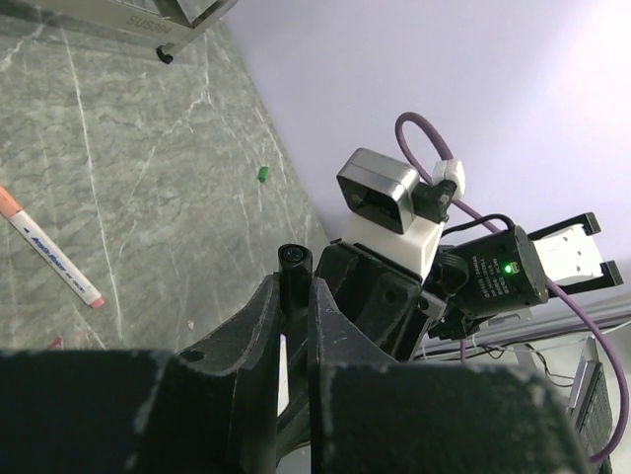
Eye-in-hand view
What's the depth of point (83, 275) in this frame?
Seen from the camera, point (83, 275) lies at a depth of 30.9 centimetres.
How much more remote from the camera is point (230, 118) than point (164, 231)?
Point (230, 118) sits deeper in the scene than point (164, 231), by 20.1 centimetres.
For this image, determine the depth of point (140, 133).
The z-distance from the camera to point (140, 133) is 43.1 centimetres.
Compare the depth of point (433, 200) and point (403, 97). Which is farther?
Seen from the camera, of point (433, 200) and point (403, 97) the further one is point (403, 97).
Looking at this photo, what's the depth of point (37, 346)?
Looking through the camera, point (37, 346) is about 27.3 centimetres away.
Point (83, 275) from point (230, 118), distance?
Point (230, 118) lies at a distance from point (83, 275) of about 38.1 centimetres.
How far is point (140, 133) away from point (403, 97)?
The 3D distance between point (140, 133) and point (403, 97) comes to 47.2 centimetres.
